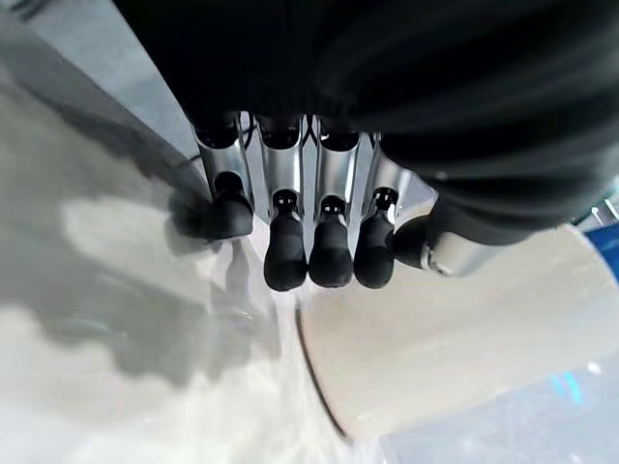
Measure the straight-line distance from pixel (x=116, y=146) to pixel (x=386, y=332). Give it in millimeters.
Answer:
~149 mm
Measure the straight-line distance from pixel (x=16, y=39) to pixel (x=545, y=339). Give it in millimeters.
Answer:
~219 mm
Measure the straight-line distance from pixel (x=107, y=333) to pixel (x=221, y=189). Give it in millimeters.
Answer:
~77 mm
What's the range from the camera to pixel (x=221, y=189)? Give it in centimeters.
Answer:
~12.4 cm
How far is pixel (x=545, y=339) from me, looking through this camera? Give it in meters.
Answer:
~0.147 m
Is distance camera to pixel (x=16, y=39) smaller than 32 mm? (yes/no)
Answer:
no
